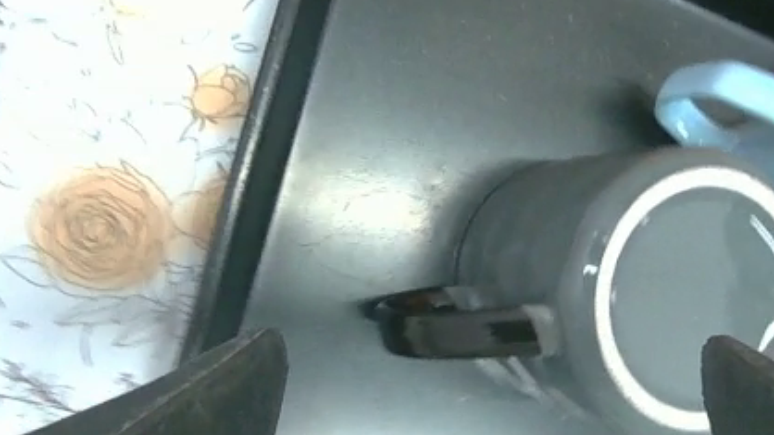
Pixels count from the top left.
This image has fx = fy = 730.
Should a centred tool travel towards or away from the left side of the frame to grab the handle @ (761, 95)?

away from

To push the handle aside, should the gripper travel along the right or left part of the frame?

right

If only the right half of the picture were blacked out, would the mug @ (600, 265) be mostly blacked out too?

yes

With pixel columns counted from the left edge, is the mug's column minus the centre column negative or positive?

positive

